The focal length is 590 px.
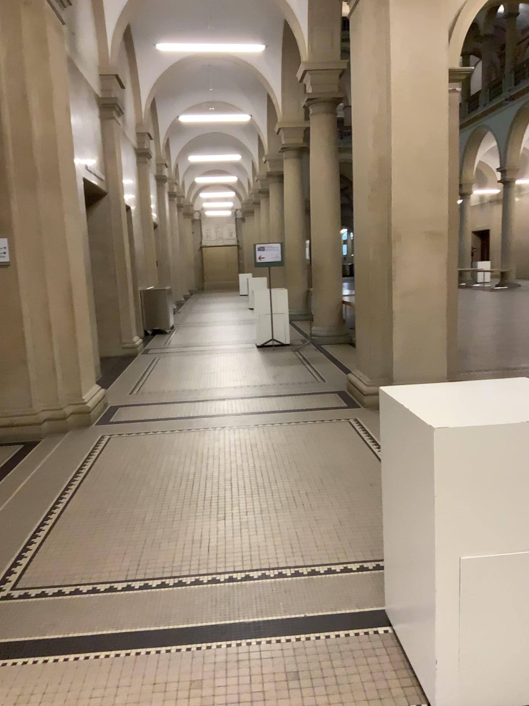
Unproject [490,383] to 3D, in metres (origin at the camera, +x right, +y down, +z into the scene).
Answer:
(0.88, 0.13, 2.29)

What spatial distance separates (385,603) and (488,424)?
1.00 meters

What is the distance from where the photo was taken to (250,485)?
13.1ft

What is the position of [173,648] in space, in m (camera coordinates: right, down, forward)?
(-0.37, 1.18, 2.34)

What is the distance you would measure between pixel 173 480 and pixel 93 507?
2.00 feet

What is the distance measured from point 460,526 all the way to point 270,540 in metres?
1.57

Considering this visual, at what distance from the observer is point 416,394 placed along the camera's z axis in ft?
7.14

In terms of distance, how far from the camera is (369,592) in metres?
2.67

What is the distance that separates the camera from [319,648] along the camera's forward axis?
2.30 meters

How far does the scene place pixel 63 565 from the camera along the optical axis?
3.03 m

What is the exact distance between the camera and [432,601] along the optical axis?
6.13ft

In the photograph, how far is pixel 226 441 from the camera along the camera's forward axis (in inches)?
195

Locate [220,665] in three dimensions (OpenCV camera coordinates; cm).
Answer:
(-17, 119, 223)

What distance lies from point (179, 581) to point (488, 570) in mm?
1535

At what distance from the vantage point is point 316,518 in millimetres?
3447

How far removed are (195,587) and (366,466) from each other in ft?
6.18

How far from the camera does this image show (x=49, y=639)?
7.99 ft
